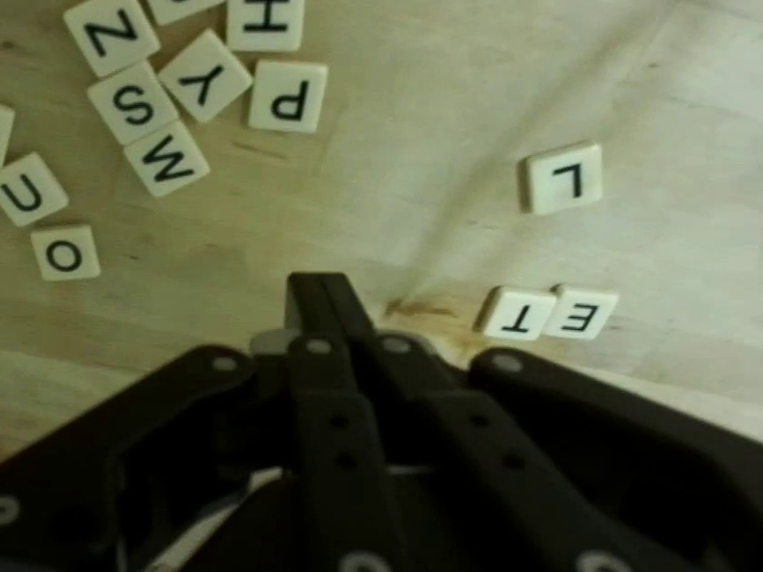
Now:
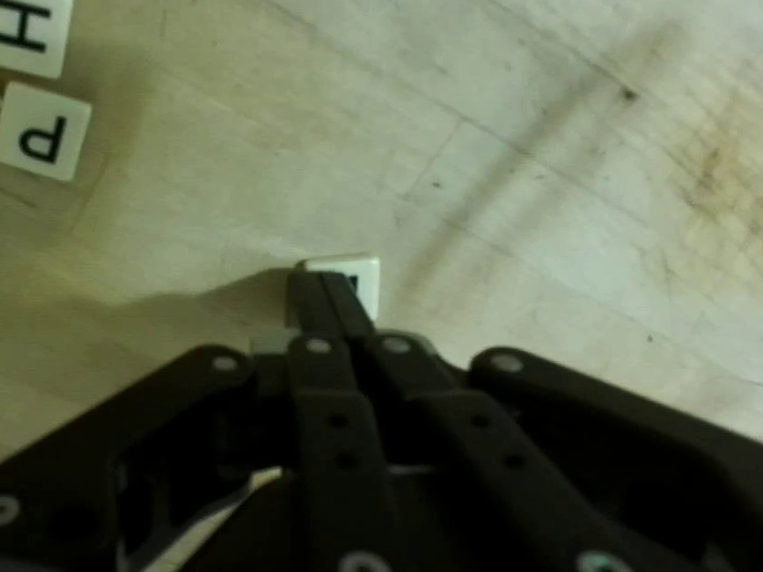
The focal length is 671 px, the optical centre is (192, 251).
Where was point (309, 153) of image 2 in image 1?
[525, 62]
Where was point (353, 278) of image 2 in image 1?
[574, 167]
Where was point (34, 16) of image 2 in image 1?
[276, 3]
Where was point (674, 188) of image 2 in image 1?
out of view
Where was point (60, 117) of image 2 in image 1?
[303, 81]
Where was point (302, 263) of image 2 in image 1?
[523, 162]
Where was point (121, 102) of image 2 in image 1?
[351, 56]
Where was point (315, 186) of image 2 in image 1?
[533, 91]
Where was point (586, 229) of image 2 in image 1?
out of view
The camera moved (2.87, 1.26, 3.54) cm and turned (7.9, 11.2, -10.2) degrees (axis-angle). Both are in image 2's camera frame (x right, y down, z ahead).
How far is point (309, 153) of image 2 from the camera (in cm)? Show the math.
Match in image 1: (525, 62)
Lens distortion: small
Corrected for the turn = (525, 62) rotated by (-7.9, -11.2, 10.2) degrees = (386, 213)
Parallax in x = 386 - 309 = 77 px
Pixels from centre = 386 - 192 = 194 px
Depth = (focal length × move right - pixels from centre × move ahead) / parallax = (671 × 2.87 - 194 × 3.54) / 77 = (1925.77 - 686.76) / 77 = 1239.01 / 77 = 16.1 cm
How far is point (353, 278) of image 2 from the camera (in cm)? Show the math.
Match in image 1: (574, 167)
Lens distortion: small
Corrected for the turn = (574, 167) rotated by (-7.9, -11.2, 10.2) degrees = (416, 315)
Parallax in x = 416 - 353 = 63 px
Pixels from centre = 416 - 192 = 224 px
Depth = (focal length × move right - pixels from centre × move ahead) / parallax = (671 × 2.87 - 224 × 3.54) / 63 = (1925.77 - 792.96) / 63 = 1132.81 / 63 = 18.0 cm
